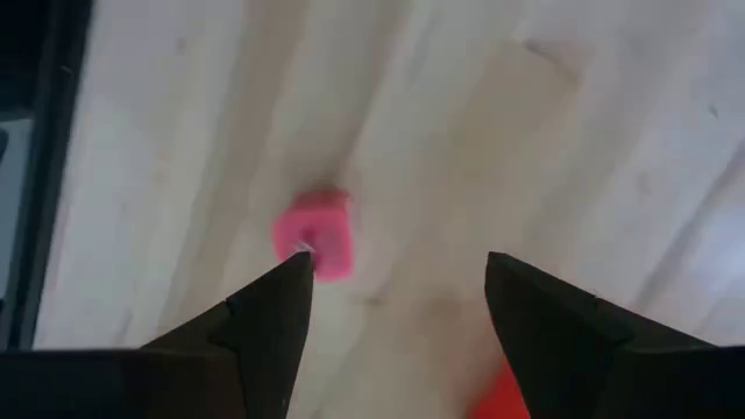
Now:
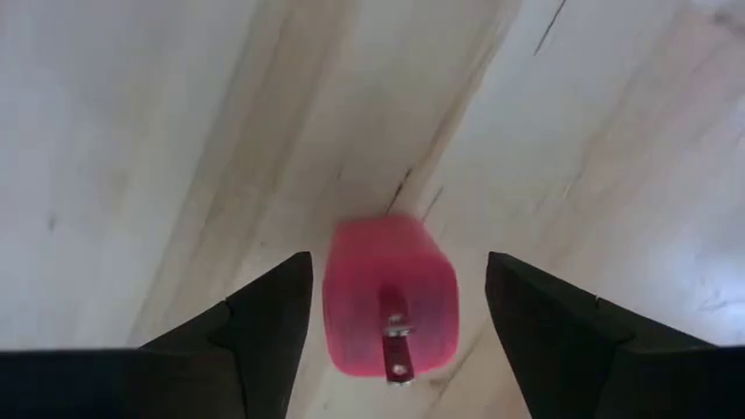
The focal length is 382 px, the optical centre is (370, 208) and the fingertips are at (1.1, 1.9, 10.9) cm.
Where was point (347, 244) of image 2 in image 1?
[292, 208]
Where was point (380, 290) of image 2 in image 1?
[302, 231]
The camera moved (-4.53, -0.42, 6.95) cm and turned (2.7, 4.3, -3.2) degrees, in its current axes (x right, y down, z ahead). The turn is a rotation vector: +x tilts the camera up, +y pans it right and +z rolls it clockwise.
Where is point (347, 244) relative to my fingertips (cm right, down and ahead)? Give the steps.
In image 1: (292, 208)
Lens distortion: small
With the camera's turn undone = (292, 208) rotated by (-2.7, -4.3, 3.2) degrees = (261, 221)
Shift in x = 261 - 347 = -86 px
Pixels from centre = 261 - 370 = -109 px
Depth = (focal length * move right - pixels from centre * move ahead) / shift = (382 * (-4.53) - (-109) * 6.95) / (-86) = (-1730.46 - (-757.55)) / (-86) = -972.91 / (-86) = 11.3 cm
Right of the camera = (x - centre x) * depth / focal length = (347 - 370) * 11.3 / 382 = -0.7 cm
Down from the camera = (y - centre y) * depth / focal length = (244 - 208) * 11.3 / 382 = 1.1 cm
From the fingertips = (right, down, depth) - fingertips = (-0.7, 1.1, 11.3) - (1.1, 1.9, 10.9) = (-1.8, -0.8, 0.4) cm
Between the fingers? maybe
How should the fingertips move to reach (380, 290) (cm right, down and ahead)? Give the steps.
In image 1: (302, 231)
Lens distortion: small
With the camera's turn undone = (302, 231) rotated by (-2.7, -4.3, 3.2) degrees = (270, 245)
Shift in x = 270 - 380 = -110 px
Pixels from centre = 270 - 370 = -100 px
Depth = (focal length * move right - pixels from centre * move ahead) / shift = (382 * (-4.53) - (-100) * 6.95) / (-110) = (-1730.46 - (-695)) / (-110) = -1035.46 / (-110) = 9.4 cm
Right of the camera = (x - centre x) * depth / focal length = (380 - 370) * 9.4 / 382 = 0.2 cm
Down from the camera = (y - centre y) * depth / focal length = (290 - 208) * 9.4 / 382 = 2.0 cm
From the fingertips = (right, down, depth) - fingertips = (0.2, 2.0, 9.4) - (1.1, 1.9, 10.9) = (-0.9, 0.1, -1.5) cm
Between the fingers? yes
